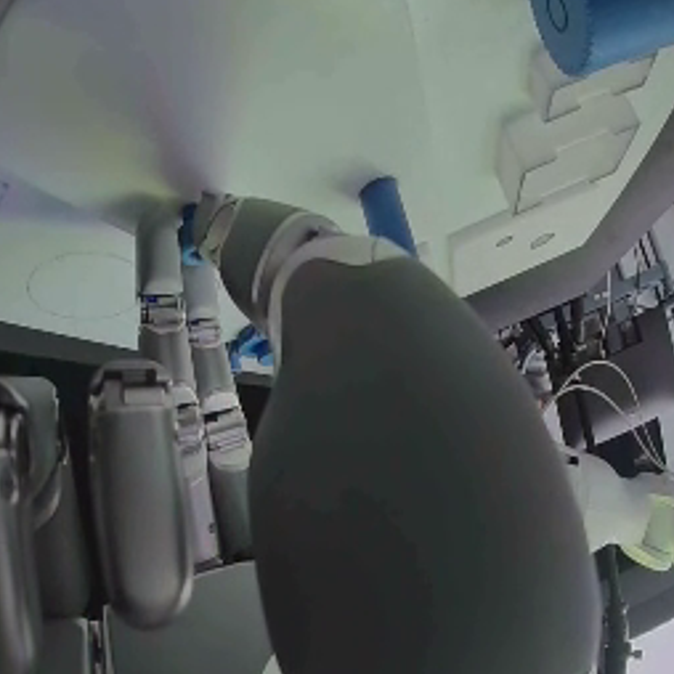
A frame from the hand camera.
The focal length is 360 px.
### I want to know how far the spot at pixel x=455, y=200 is from the spot at pixel x=187, y=107.
A. 0.15 m
B. 0.40 m
C. 0.24 m
A.

### What distance is there between the spot at pixel x=54, y=179 and the spot at pixel x=285, y=110?
A. 0.08 m
B. 0.16 m
A.

### Please compare the spot at pixel x=327, y=14 and the spot at pixel x=67, y=258 and say which is nearer to the camera.
A. the spot at pixel x=327, y=14
B. the spot at pixel x=67, y=258
A.

### Where along the depth axis is the spot at pixel x=54, y=179, counting from the camera?
A. 0.05 m
B. 0.02 m
C. 0.09 m
D. 0.01 m
C.

### Depth of the spot at pixel x=455, y=200 from the viewer?
A. 0.19 m
B. 0.11 m
A.

### In this picture, how far from the camera is the spot at pixel x=187, y=107?
A. 0.05 m
B. 0.09 m
B.

